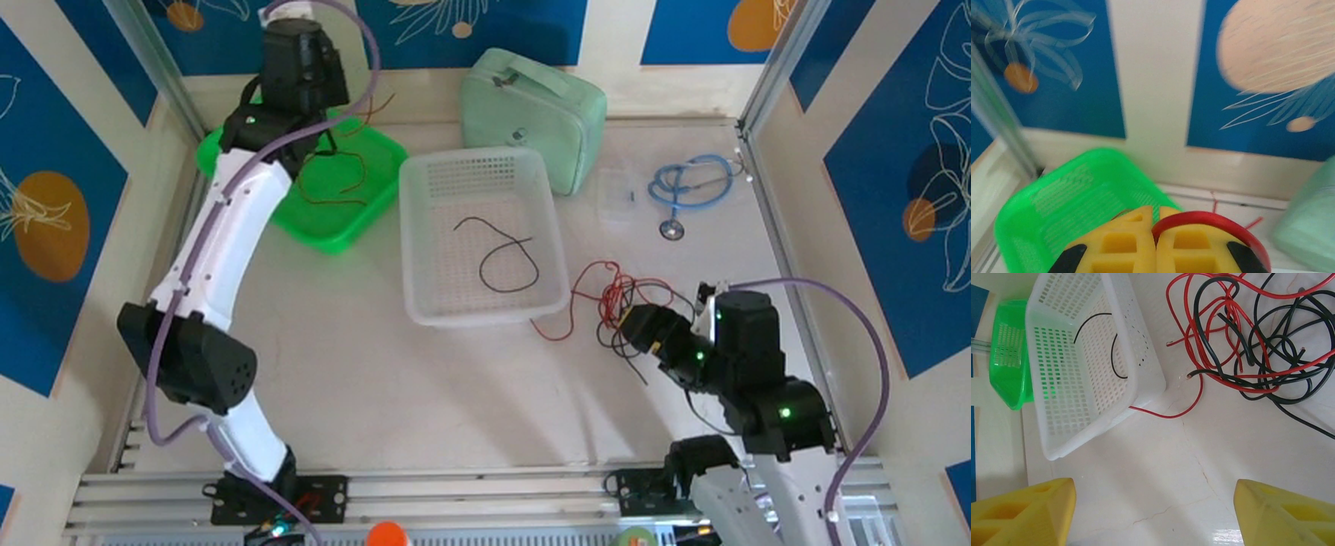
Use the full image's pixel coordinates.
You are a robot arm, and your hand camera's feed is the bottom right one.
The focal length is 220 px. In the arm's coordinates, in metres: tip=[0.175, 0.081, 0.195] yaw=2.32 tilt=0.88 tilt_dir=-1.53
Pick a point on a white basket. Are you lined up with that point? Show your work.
White basket: at (1142, 358)
Spot straight below the gripper: (1277, 449)
Offset right in the picture ≈ -0.141 m
Offset up in the picture ≈ 0.111 m
Picture right, in the arm's axes = (cos(yaw), sin(yaw)) = (cos(2.32), sin(2.32)) = (-0.681, 0.732)
Picture up, in the arm's axes = (-sin(yaw), cos(yaw)) = (-0.732, -0.681)
Move = offset right × picture right + offset up × picture up = -0.141 × (-0.681, 0.732) + 0.111 × (-0.732, -0.681) = (0.015, -0.179) m
New position = tip + move = (0.175, 0.081) + (0.015, -0.179) = (0.190, -0.098) m
Length of the move = √(0.015² + (-0.179)²) = 0.180 m
Lined up (within 0.02 m)? 0.180 ≥ 0.02, so no
